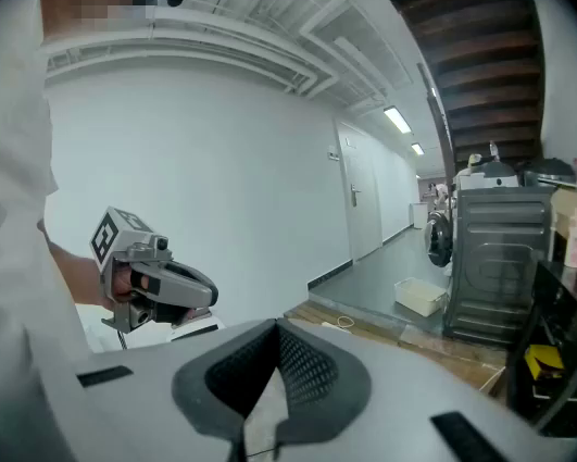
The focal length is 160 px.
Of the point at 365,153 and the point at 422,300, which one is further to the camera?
the point at 365,153

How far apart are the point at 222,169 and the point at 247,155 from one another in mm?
256

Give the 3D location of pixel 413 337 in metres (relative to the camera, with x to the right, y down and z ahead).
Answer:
(0.788, 0.646, 0.762)

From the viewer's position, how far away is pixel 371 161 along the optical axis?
273.6 cm

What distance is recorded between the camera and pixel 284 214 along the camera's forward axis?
1.511 m

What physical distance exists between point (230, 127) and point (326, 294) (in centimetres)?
175.9

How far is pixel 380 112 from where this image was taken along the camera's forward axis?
2642 mm

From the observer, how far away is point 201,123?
3.448 feet

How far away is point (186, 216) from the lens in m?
1.007

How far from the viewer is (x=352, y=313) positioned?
126.0 cm

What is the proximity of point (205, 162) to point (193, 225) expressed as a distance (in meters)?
0.477

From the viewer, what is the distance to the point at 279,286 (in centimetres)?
146.5

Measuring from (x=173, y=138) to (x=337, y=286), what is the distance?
6.523ft

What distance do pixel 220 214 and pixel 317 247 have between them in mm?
1088

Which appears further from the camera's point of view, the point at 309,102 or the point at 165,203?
the point at 309,102

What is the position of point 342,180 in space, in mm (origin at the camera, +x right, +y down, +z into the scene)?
(733, -677, 2126)

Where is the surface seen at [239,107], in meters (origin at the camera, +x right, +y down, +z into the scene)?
(-0.421, -1.113, 1.238)

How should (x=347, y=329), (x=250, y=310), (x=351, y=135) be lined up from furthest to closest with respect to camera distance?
(x=351, y=135) → (x=250, y=310) → (x=347, y=329)

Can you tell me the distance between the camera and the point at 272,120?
1447mm

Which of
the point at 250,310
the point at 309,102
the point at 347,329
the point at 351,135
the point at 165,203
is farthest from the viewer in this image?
the point at 351,135

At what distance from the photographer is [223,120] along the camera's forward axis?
1157 mm

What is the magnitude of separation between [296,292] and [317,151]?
1604 millimetres

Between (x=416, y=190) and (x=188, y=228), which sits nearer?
(x=188, y=228)
